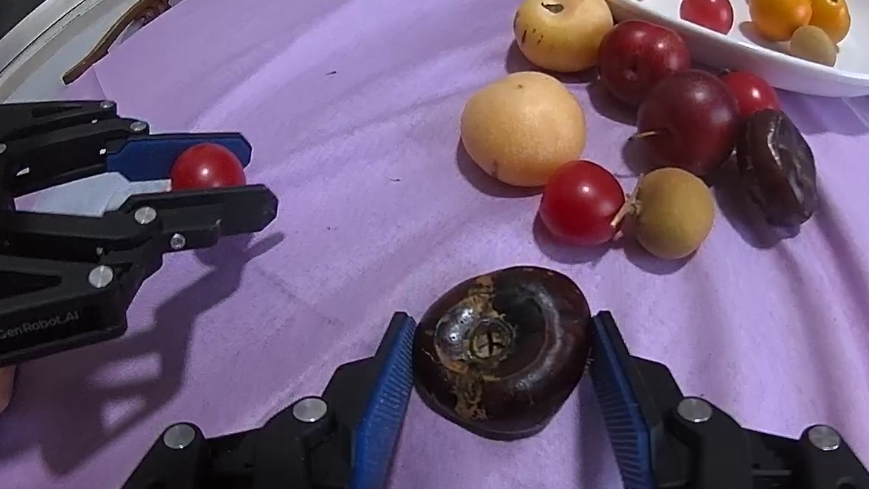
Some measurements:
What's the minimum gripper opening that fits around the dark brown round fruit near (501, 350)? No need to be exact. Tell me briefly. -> The real-world width of the dark brown round fruit near (501, 350) is close to 4 cm.
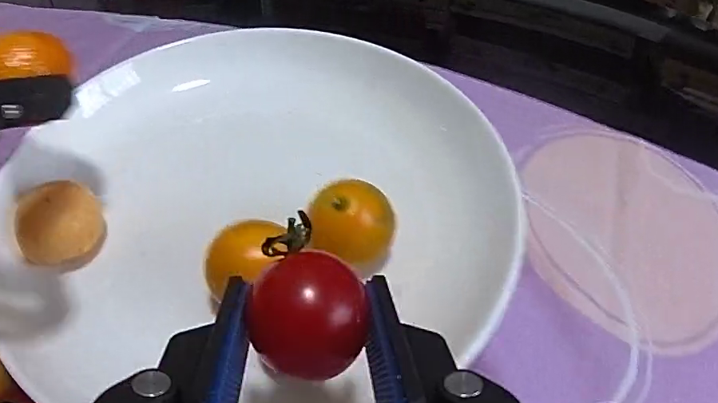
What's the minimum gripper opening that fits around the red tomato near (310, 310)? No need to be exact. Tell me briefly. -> The real-world width of the red tomato near (310, 310) is close to 3 cm.
